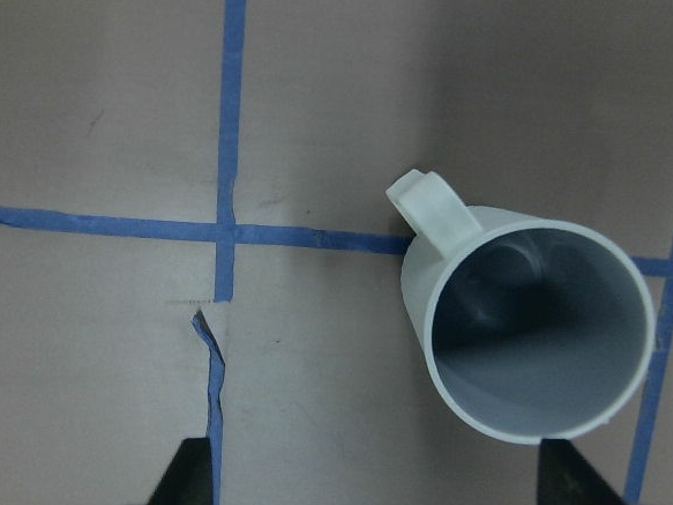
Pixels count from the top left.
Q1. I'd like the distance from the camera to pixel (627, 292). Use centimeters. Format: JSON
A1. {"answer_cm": 20.8}

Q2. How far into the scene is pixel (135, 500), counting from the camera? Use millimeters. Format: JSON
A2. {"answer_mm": 309}

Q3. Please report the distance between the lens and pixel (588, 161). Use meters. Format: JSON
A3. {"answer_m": 0.279}

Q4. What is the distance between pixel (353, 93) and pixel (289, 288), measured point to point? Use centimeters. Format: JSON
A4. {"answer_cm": 10.7}

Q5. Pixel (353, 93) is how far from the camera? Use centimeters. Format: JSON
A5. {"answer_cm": 27.3}

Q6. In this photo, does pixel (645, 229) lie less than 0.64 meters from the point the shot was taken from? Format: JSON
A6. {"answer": true}

